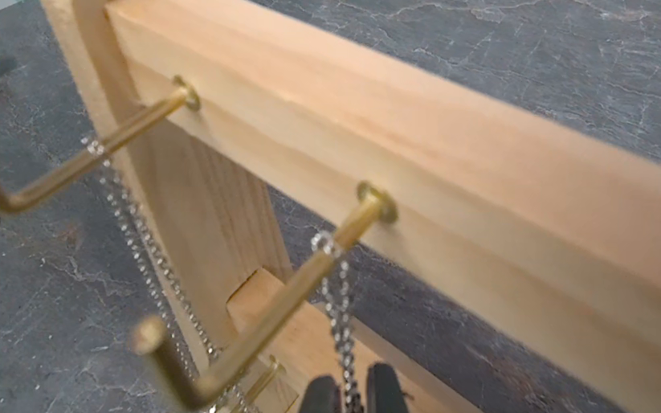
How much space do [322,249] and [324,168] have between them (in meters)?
0.01

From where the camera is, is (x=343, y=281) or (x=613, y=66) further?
(x=613, y=66)

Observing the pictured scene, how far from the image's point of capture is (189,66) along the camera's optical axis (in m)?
0.09

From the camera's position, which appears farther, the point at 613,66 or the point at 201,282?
the point at 613,66

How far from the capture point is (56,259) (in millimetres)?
306

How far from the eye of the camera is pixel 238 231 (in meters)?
0.15

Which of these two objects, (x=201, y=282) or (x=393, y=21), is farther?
(x=393, y=21)

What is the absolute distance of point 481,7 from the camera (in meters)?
0.42

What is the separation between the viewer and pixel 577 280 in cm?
6.4

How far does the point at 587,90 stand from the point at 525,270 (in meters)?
0.32

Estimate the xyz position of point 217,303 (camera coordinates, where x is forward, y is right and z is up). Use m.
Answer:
(0.161, -0.032, -0.024)

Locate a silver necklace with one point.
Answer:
[337,306]

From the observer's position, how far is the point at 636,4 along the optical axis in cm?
39.7

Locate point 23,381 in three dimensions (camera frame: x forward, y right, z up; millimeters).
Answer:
(265, -139, -71)

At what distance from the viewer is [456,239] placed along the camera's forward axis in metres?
0.07

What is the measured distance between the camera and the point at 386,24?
418 millimetres
